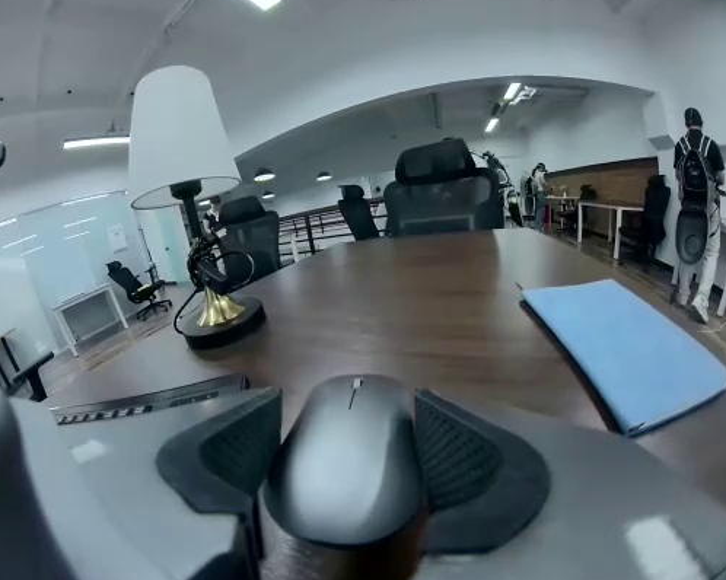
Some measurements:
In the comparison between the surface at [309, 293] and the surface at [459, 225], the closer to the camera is the surface at [309, 293].
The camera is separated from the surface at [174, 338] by 293 mm.
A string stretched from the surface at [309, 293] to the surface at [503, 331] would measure 321 mm.
